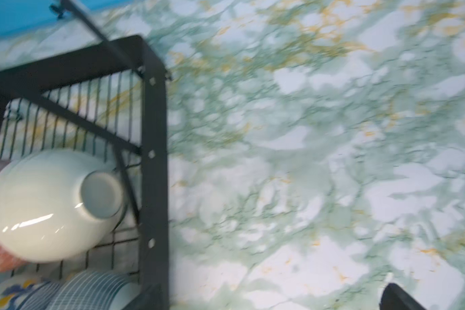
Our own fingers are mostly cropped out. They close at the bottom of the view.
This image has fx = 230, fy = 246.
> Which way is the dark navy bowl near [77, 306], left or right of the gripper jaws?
Left
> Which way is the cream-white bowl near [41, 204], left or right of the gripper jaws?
Left
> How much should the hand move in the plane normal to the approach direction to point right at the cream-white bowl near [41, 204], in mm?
207 mm left, 32 mm down
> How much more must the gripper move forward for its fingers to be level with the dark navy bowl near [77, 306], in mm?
54 mm
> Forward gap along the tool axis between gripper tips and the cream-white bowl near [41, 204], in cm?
10.7 cm
